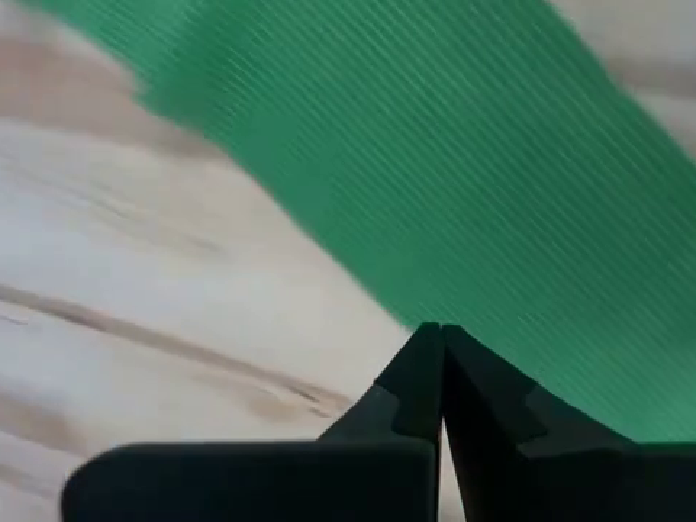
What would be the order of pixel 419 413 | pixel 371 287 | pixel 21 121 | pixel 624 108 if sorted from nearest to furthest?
pixel 419 413 < pixel 624 108 < pixel 371 287 < pixel 21 121

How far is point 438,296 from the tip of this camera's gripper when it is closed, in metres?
0.049

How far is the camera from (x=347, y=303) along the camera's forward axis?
0.169 metres

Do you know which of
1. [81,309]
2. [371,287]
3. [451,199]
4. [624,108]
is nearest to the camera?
[624,108]

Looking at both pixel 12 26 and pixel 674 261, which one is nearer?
pixel 674 261

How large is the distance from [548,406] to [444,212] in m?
0.088

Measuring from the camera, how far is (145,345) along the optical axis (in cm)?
21.3

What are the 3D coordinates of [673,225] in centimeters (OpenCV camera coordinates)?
(9.1, -1.0, 12.2)

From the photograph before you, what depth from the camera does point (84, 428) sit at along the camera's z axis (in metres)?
0.251

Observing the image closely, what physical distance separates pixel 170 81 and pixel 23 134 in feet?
0.237

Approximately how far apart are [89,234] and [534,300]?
6.82 inches

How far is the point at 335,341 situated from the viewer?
177 mm

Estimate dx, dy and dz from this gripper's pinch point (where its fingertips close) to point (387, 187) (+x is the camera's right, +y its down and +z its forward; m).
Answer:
(-0.010, -0.042, 0.040)

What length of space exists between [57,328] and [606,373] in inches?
9.14

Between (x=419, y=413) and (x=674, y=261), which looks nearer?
(x=419, y=413)

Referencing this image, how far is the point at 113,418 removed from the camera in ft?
0.788

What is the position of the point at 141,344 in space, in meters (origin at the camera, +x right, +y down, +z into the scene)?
(-0.089, 0.036, 0.213)

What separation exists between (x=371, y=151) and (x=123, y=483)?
0.122m

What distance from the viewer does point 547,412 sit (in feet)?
0.205

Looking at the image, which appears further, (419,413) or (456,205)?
(456,205)

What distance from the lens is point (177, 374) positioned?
0.213m

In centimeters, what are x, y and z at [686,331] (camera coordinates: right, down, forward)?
(10.2, 2.1, 13.0)

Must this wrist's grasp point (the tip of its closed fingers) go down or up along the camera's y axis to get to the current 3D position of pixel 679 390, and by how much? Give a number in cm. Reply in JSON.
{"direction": "down", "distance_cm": 2.2}

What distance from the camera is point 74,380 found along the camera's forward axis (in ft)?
0.786

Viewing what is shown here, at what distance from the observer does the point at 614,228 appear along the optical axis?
0.128 metres

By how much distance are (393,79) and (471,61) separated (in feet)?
0.075

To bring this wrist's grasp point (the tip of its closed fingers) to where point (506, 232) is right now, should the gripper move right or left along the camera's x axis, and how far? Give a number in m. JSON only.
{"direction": "right", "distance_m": 0.026}
